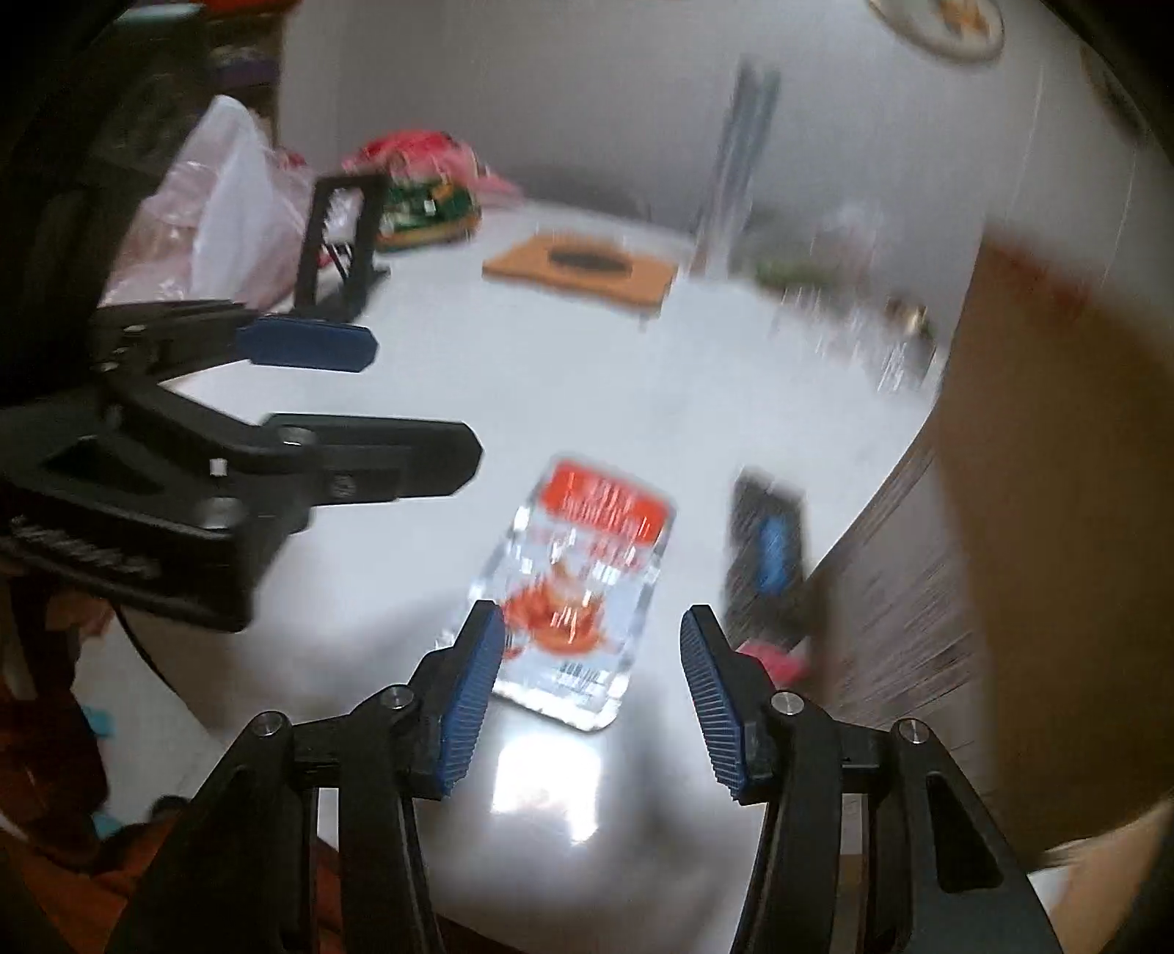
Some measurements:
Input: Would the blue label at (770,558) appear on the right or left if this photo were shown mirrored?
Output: left
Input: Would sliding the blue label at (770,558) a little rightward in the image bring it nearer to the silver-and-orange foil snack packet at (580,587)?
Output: no
